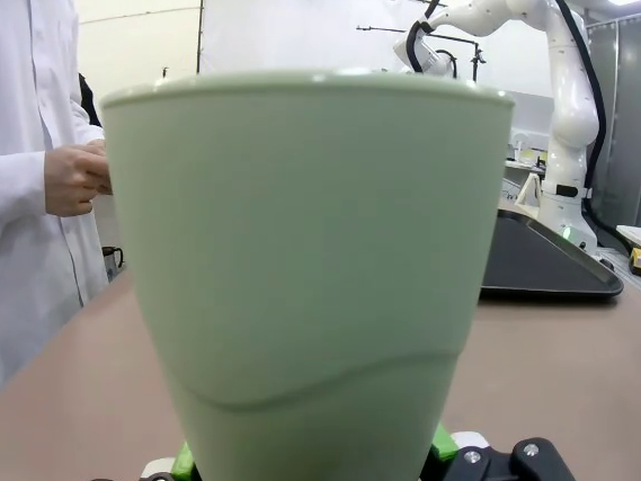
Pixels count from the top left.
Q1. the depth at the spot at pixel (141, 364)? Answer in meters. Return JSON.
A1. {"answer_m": 0.240}

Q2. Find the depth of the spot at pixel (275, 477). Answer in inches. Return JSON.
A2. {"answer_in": 2.9}

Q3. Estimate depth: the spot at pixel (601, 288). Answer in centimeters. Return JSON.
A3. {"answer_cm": 38.9}

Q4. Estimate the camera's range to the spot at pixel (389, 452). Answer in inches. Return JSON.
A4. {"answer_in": 3.0}

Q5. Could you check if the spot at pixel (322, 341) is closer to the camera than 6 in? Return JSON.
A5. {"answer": true}

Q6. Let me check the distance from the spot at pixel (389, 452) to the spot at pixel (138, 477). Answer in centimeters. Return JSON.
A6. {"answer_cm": 14.5}

